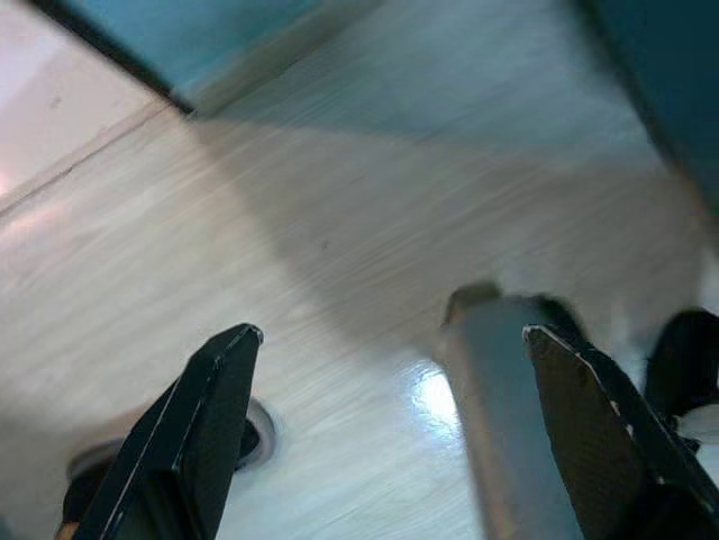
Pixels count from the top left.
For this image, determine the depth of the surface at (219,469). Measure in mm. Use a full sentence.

The estimated depth of the surface at (219,469) from the camera is 82 mm.

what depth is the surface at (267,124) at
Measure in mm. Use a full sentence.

In this image, the depth of the surface at (267,124) is roughly 583 mm.

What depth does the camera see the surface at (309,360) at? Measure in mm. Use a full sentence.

The distance between the lens and the surface at (309,360) is 584 mm.

